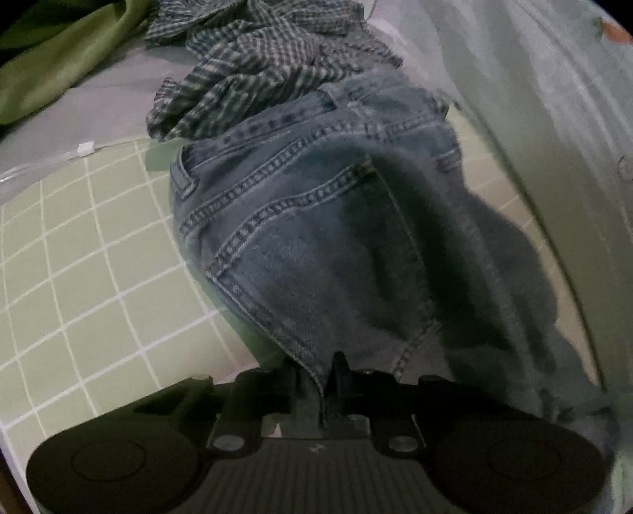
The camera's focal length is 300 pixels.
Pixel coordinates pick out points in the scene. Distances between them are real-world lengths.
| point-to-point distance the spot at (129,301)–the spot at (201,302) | 4.3cm |
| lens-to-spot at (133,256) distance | 14.3cm |
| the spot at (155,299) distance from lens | 14.0cm |
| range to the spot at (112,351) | 12.3cm |
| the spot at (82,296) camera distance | 12.6cm |
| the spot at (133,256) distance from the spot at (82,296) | 4.1cm |
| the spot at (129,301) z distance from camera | 13.5cm |
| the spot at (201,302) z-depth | 14.7cm |
